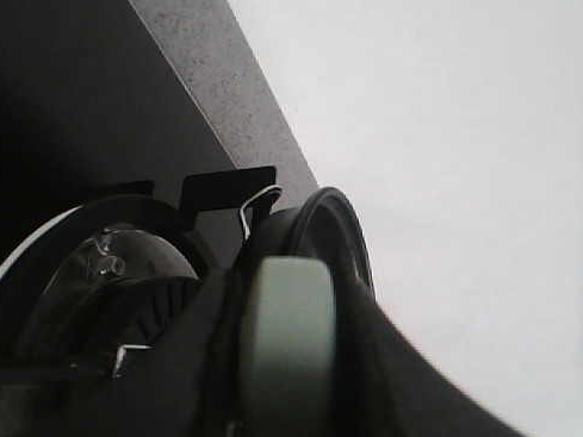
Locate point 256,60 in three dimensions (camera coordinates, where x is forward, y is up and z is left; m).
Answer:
(0.434, 0.120, 0.026)

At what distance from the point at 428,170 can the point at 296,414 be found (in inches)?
16.88

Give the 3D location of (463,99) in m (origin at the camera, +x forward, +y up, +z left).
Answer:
(0.427, 0.088, -0.126)

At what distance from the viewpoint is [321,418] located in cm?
9.8

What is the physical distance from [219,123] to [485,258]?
34.8 centimetres

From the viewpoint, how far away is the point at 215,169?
36.4 cm

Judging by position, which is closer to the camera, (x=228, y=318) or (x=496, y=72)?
(x=228, y=318)

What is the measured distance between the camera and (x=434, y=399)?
0.252 ft

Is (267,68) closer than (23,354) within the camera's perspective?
No

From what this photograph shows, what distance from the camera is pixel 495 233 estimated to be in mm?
562

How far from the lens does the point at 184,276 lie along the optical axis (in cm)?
24.9

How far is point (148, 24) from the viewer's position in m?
0.307

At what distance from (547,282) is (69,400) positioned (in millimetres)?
538

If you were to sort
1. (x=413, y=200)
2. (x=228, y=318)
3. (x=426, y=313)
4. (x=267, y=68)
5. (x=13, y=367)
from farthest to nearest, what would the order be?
(x=426, y=313) → (x=413, y=200) → (x=267, y=68) → (x=13, y=367) → (x=228, y=318)

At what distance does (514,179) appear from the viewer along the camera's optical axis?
491 mm

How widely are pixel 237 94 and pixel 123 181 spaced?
0.148 metres

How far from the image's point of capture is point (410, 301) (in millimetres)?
710

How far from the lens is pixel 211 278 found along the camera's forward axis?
11.8cm

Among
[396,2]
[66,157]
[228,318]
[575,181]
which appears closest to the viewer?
[228,318]

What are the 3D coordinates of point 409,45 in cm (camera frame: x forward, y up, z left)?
(39.5, 11.8, -8.1)

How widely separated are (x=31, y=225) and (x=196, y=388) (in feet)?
0.562

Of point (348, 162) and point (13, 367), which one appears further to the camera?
point (348, 162)
